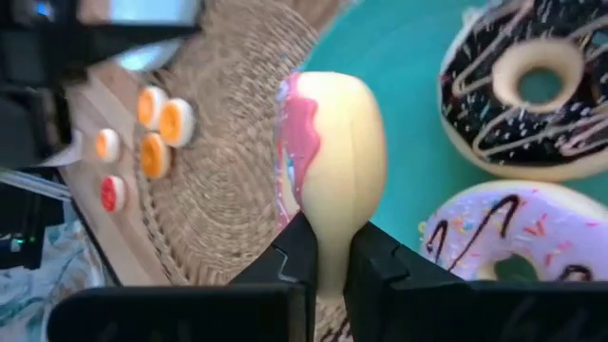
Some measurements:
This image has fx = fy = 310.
If the photo were rotated 90 degrees clockwise, would the dark brown donut seen at <532, 85> appear below or above the pink-frosted donut seen at <327, 162>?
A) above
B) below

B

If the pink-frosted donut seen at <327, 162> were moved halfway toward the dark brown donut seen at <532, 85>, would it then be left of the dark brown donut seen at <532, 85> in the camera's view?
A) yes
B) no

A

Suppose scene points in front of the lens get negative z values. Which object's z is the maximum of the two, the lilac-white donut seen at <518, 241> or the pink-frosted donut seen at <327, 162>?
A) the pink-frosted donut
B) the lilac-white donut

A

Drag the lilac-white donut seen at <518, 241> horizontally toward the nearest side edge of the frame. Which of its sides is at the back, right or left?
A) right
B) left

B

